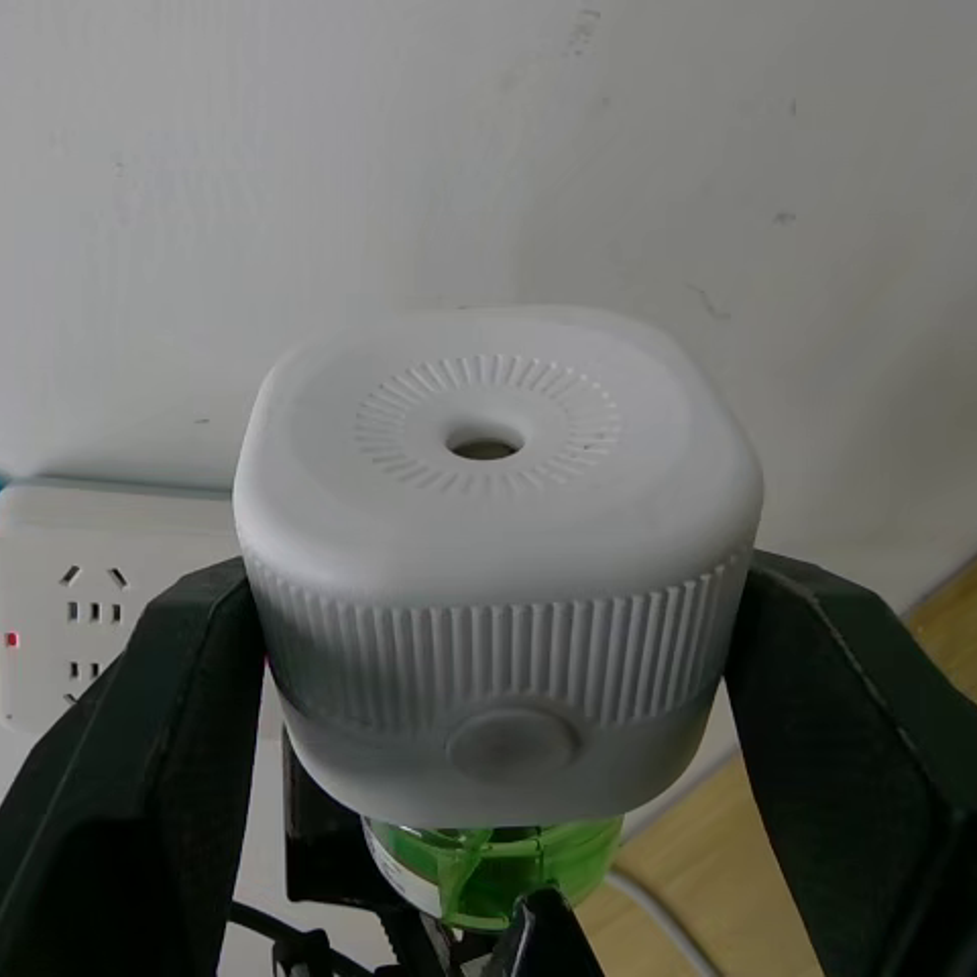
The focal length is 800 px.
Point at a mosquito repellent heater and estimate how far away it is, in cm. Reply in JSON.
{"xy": [497, 552], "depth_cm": 7.1}
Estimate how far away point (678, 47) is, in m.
0.177
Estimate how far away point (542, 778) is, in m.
0.086
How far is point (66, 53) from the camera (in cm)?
16.4
